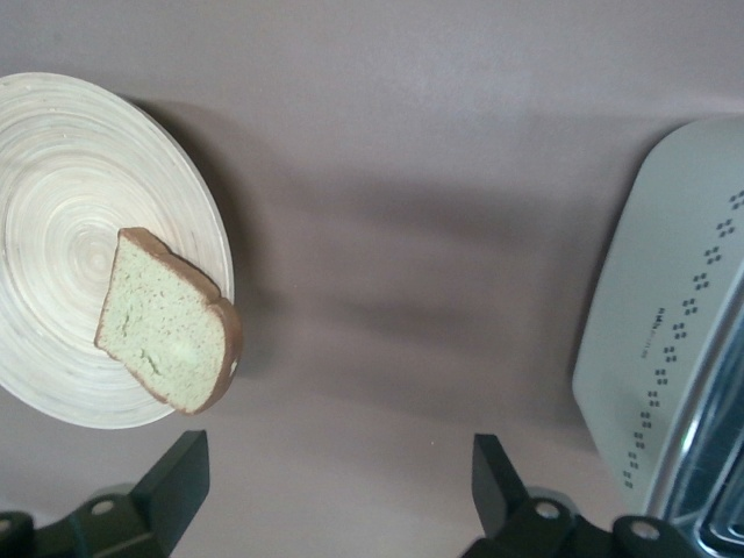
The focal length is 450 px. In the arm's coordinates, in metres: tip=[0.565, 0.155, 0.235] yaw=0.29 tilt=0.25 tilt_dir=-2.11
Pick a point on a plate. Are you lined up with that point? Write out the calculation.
Plate: at (58, 233)
Spot straight below the gripper: (411, 273)
Gap right in the image ≈ -0.339 m
Gap up in the image ≈ 0.030 m
Image right, in the arm's axes = (cos(yaw), sin(yaw)) = (cos(0.29), sin(0.29)) = (0.958, 0.286)
Image up, in the arm's axes = (-sin(yaw), cos(yaw)) = (-0.286, 0.958)
Move = gap right × image right + gap up × image up = -0.339 × (0.958, 0.286) + 0.030 × (-0.286, 0.958) = (-0.333, -0.068) m
New position = tip + move = (0.565, 0.155) + (-0.333, -0.068) = (0.232, 0.087) m
Distance to move = √((-0.333)² + (-0.068)²) = 0.340 m
Lined up (within 0.02 m)? 0.340 ≥ 0.02, so no
